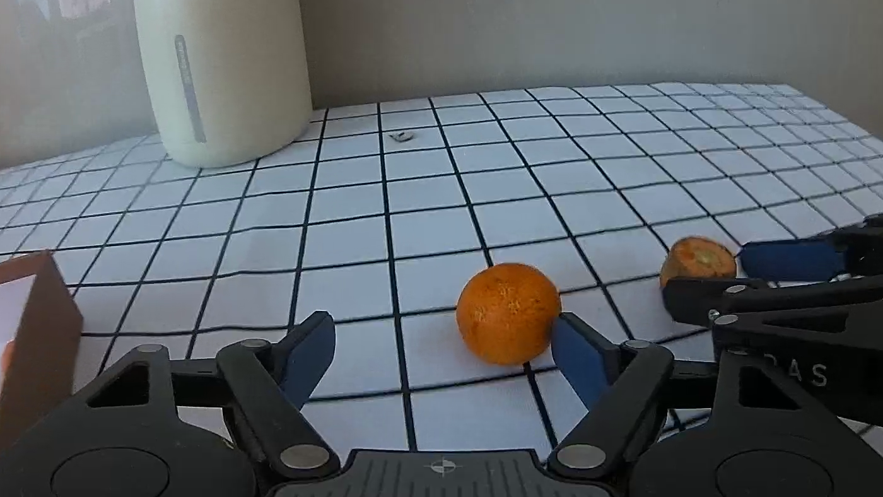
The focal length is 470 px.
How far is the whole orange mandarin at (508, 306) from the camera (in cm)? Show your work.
True span ≈ 3.9 cm
Edges: (489, 362), (524, 264)
Span in the image = √((524 − 489)² + (362 − 264)²) = 104 px
Depth = focal length × true span ÷ span in the image = 470 × 3.9 ÷ 104 = 17.6 cm
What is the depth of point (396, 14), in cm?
41.1
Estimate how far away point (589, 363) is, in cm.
10.8
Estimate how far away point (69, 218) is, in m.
0.28
